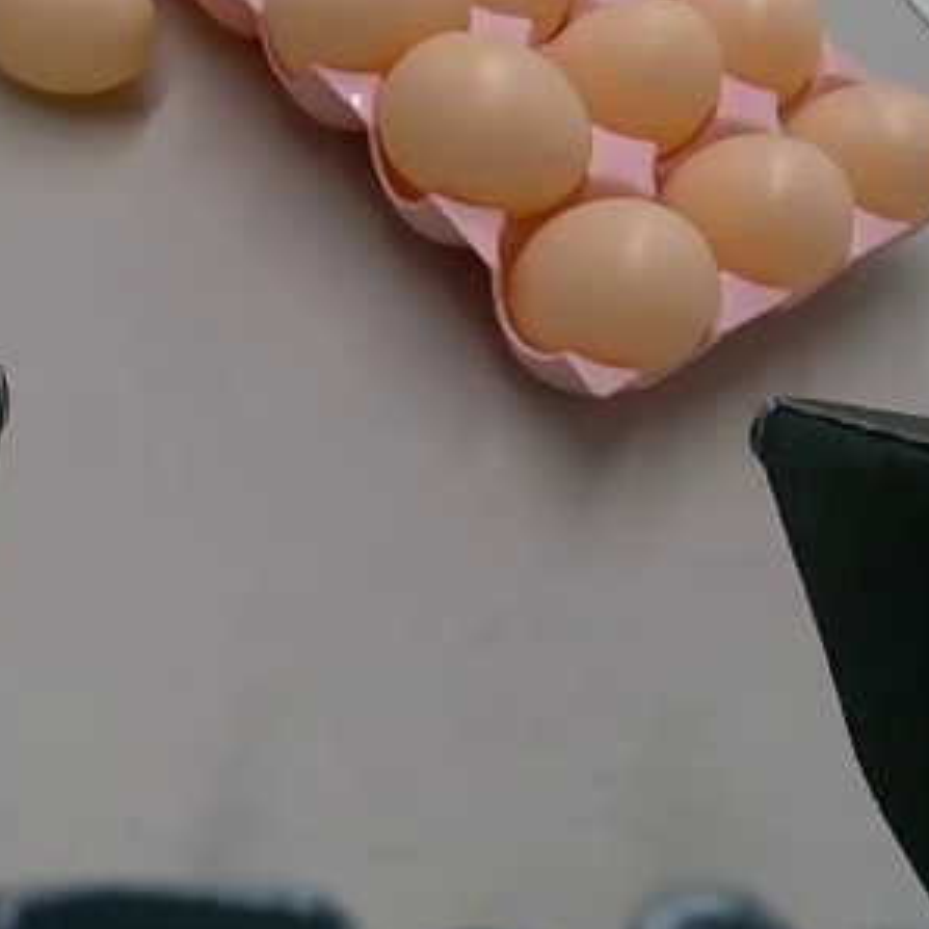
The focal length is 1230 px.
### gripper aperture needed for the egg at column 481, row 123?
5cm

